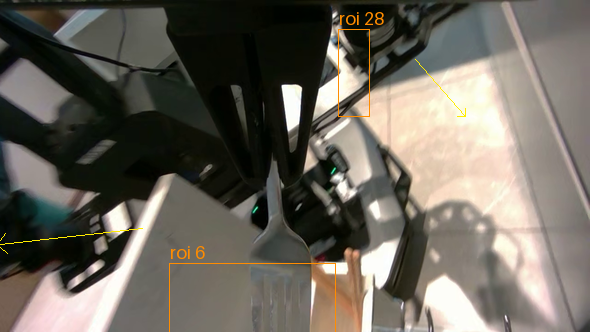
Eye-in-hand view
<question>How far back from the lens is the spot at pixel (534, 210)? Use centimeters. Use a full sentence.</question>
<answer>The z-distance from the camera to the spot at pixel (534, 210) is 79.2 centimetres.</answer>
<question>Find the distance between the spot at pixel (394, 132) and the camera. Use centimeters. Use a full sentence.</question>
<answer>Measured from the camera, the spot at pixel (394, 132) is 112.5 centimetres away.</answer>
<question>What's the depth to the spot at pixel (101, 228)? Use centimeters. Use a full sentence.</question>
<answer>Seen from the camera, the spot at pixel (101, 228) lies at a depth of 57.0 centimetres.</answer>
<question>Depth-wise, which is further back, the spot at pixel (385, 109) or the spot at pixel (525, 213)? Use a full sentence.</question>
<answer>Comparing the spot at pixel (525, 213) and the spot at pixel (385, 109), the more distant object is the spot at pixel (385, 109).</answer>
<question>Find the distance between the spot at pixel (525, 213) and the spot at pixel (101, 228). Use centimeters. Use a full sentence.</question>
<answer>distance from the spot at pixel (525, 213) to the spot at pixel (101, 228) is roughly 101.7 centimetres</answer>
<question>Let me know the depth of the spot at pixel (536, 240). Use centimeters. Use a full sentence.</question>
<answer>The distance from the camera to the spot at pixel (536, 240) is 75.7 centimetres.</answer>
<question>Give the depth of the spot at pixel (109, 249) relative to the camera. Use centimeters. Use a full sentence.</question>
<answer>The spot at pixel (109, 249) has a depth from the camera of 54.4 centimetres.</answer>
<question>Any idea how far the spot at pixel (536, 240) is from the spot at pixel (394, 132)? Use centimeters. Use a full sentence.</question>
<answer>As the crow flies, the spot at pixel (536, 240) to the spot at pixel (394, 132) is 53.8 centimetres.</answer>
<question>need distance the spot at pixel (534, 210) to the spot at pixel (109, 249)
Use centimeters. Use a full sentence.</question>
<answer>The estimated distance from the spot at pixel (109, 249) to the spot at pixel (534, 210) is 101.1 centimetres.</answer>
